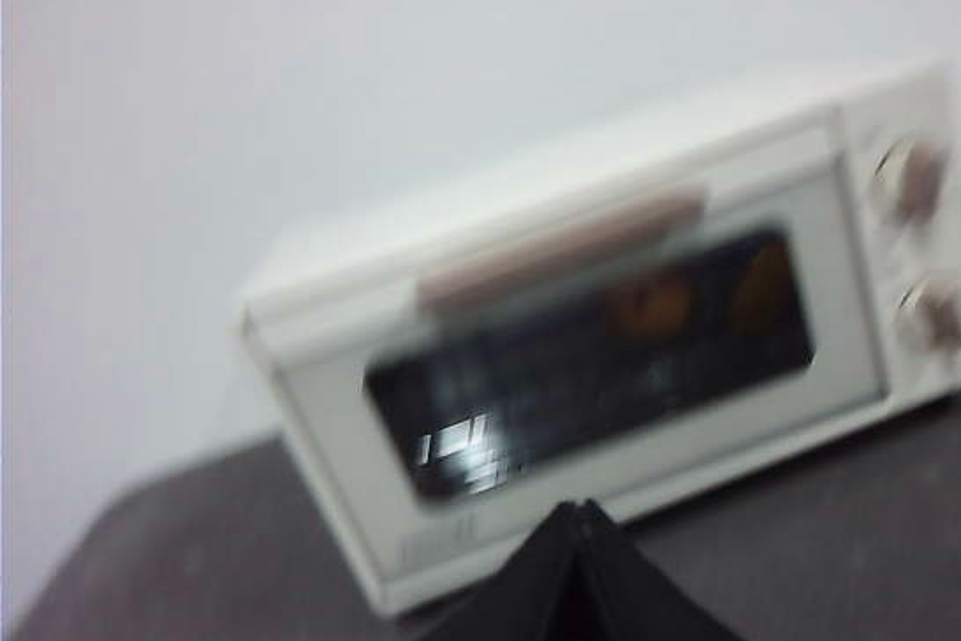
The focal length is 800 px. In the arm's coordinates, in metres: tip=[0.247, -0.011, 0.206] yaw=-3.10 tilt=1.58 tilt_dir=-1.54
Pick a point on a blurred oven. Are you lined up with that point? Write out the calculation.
Blurred oven: pixel (583, 189)
Where the gripper would land if lowered straight down: below the picture
Offset right in the picture ≈ 0.010 m
Offset up in the picture ≈ 0.261 m
Picture right, in the arm's axes = (cos(yaw), sin(yaw)) = (cos(-3.10), sin(-3.10)) = (-0.999, -0.042)
Picture up, in the arm's axes = (-sin(yaw), cos(yaw)) = (0.042, -0.999)
Move = offset right × picture right + offset up × picture up = 0.010 × (-0.999, -0.042) + 0.261 × (0.042, -0.999) = (0.001, -0.261) m
Goal = tip + move = (0.247, -0.011) + (0.001, -0.261) = (0.248, -0.272) m
Length of the move = √(0.001² + (-0.261)²) = 0.261 m
Lined up (within 0.02 m)? 0.261 ≥ 0.02, so no
